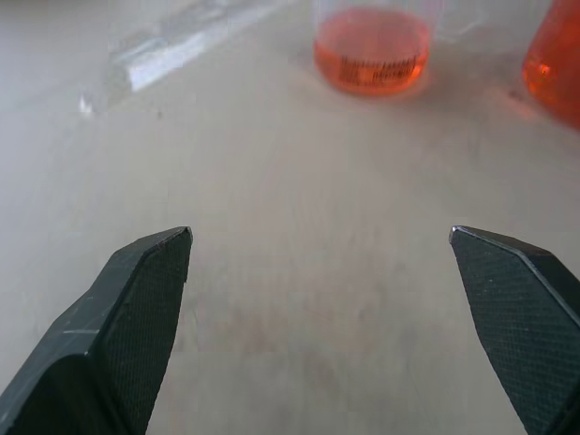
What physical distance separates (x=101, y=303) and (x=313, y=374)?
3.08 inches

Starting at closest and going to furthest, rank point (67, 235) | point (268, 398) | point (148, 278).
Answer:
point (148, 278) < point (268, 398) < point (67, 235)

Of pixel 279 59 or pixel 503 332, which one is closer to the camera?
pixel 503 332

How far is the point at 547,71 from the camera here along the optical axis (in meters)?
0.185

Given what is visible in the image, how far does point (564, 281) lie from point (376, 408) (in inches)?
2.72

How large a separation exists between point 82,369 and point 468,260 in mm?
86

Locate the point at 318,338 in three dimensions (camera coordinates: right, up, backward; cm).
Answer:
(1.0, -4.1, -12.7)

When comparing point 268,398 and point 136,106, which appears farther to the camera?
point 136,106

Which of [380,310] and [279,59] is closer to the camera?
[380,310]

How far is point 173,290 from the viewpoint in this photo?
0.086 meters

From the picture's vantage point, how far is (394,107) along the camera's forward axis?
0.658 ft

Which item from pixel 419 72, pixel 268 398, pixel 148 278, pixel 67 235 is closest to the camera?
pixel 148 278

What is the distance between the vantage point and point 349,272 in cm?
14.2

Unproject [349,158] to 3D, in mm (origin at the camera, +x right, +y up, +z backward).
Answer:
(28, 29, -178)

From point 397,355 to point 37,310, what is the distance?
0.432ft

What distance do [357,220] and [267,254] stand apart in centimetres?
4.0

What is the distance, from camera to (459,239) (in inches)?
3.88

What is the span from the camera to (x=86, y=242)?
155 millimetres

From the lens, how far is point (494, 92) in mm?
205

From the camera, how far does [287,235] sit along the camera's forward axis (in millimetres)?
153

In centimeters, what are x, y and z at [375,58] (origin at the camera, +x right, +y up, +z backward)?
(4.4, 8.3, -19.1)

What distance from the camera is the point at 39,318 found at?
13.5 centimetres

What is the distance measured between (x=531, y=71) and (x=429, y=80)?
5.1cm
